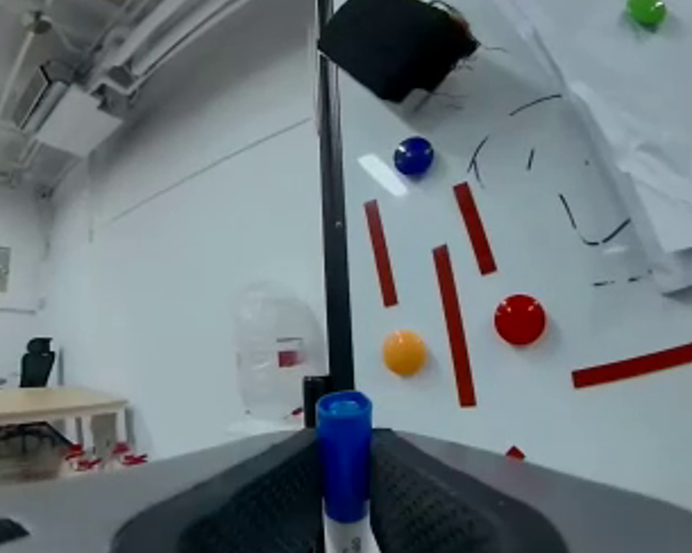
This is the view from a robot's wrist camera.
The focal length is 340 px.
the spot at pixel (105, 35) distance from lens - 183.5 cm
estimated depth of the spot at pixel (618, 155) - 16.4 cm
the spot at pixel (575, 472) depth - 16.5 cm
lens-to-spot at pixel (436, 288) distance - 22.2 cm
